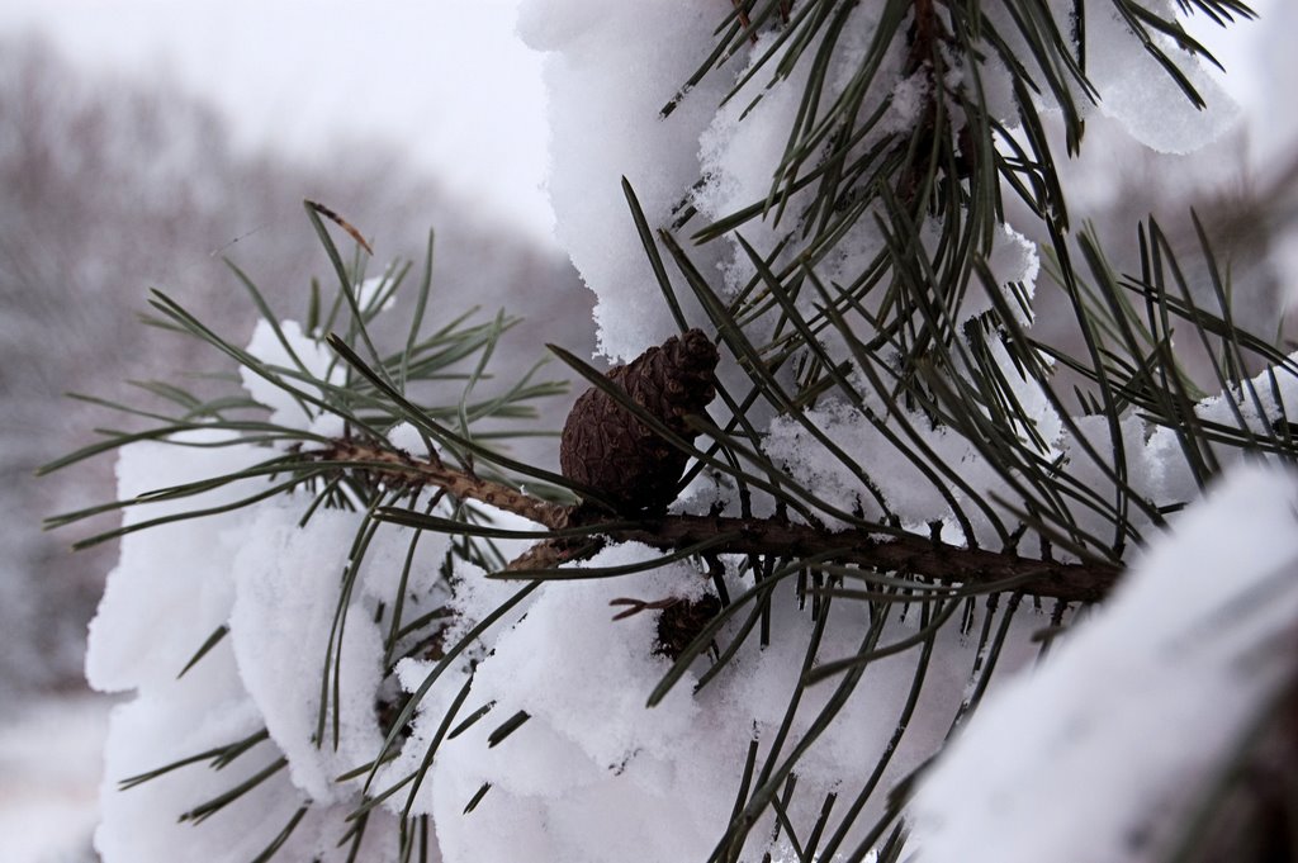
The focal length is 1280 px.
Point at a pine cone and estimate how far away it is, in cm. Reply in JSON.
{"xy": [631, 441], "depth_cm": 28.0}
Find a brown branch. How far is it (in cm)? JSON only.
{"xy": [748, 537], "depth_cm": 27.3}
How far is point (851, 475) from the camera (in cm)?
27.9
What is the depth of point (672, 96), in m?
0.30
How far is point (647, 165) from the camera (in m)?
0.30
